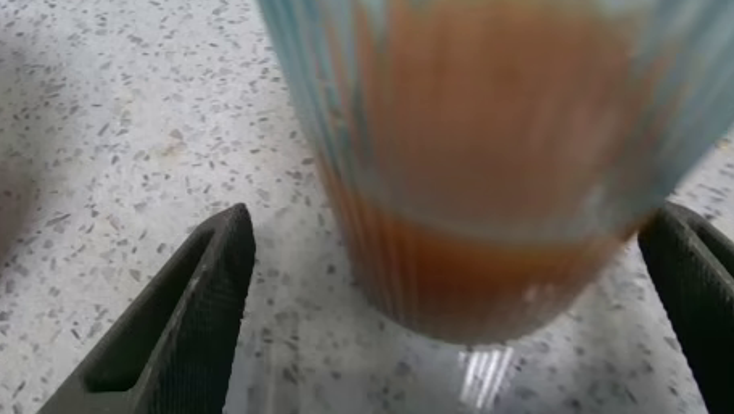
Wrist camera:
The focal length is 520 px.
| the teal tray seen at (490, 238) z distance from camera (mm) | No teal tray visible |
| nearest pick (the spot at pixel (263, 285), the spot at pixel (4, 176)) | spot at pixel (263, 285) |
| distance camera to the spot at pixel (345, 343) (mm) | 133 |
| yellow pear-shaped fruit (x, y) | Not found |
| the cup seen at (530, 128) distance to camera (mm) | 64 |
